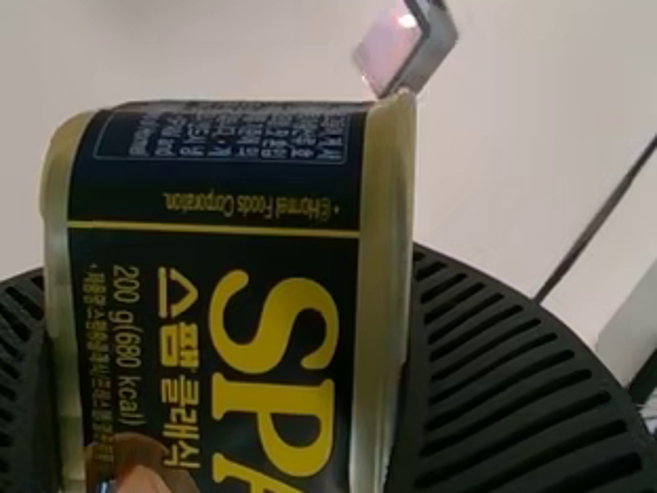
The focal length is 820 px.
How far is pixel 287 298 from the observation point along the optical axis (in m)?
0.104

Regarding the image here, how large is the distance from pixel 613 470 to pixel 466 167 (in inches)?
15.70

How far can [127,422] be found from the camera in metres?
0.109

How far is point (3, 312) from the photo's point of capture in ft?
0.373

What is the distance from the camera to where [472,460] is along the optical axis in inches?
3.49

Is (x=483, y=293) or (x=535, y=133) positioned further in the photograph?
(x=535, y=133)

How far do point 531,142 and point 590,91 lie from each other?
2.53 inches

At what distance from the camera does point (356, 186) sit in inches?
4.02

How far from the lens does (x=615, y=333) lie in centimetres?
105.8

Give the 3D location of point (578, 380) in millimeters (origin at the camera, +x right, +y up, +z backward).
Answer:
(30, -16, -101)

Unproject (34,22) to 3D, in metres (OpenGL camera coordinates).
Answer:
(-0.083, 0.063, -0.230)

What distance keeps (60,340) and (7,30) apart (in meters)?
0.148

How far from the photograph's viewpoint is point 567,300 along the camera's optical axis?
0.789 metres

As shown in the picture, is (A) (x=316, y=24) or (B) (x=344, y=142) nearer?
(B) (x=344, y=142)

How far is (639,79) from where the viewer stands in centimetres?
60.6

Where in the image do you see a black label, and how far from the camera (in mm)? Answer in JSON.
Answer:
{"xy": [182, 253], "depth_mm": 104}

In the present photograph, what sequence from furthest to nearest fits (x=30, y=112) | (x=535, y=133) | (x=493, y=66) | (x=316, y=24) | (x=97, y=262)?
1. (x=535, y=133)
2. (x=493, y=66)
3. (x=316, y=24)
4. (x=30, y=112)
5. (x=97, y=262)

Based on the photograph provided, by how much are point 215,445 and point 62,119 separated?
0.568 ft
